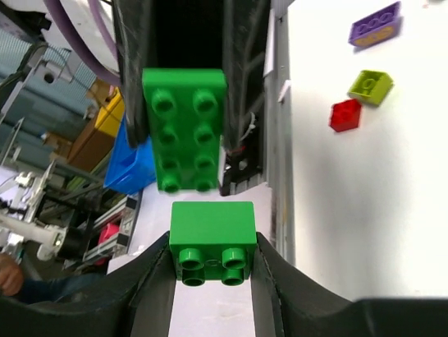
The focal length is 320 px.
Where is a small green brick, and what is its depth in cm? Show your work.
Location: (370, 90)
Edges: (357, 78), (385, 95)
Size in pixels = sqrt((385 - 357)**2 + (95 - 78)**2) = 33 px
Physical size ~ 4.1 cm
Distance from the camera = focal length * physical size / size in pixels = 320 * 4.1 / 33 = 39.8 cm
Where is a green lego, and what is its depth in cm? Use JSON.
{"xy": [185, 99], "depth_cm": 12.8}
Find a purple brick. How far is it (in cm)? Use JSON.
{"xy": [377, 28], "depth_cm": 39.6}
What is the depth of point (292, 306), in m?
0.076
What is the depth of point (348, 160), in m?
0.391
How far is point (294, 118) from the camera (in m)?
0.502
